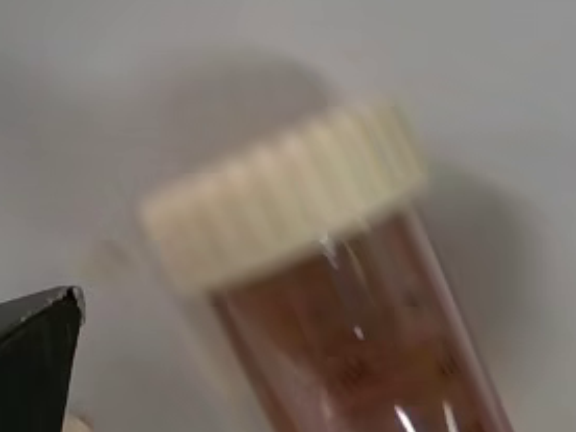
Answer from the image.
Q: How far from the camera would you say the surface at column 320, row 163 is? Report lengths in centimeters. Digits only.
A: 10.2
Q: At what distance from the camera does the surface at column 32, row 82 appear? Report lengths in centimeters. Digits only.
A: 12.4
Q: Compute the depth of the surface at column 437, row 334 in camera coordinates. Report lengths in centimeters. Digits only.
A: 11.5
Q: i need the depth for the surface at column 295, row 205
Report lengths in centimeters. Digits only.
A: 10.1
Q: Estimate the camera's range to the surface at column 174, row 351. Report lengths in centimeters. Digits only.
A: 12.4
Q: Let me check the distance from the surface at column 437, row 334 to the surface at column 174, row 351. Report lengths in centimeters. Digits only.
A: 3.9
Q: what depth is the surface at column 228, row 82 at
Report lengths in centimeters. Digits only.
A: 12.8
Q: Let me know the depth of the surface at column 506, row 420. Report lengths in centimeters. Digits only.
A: 12.0
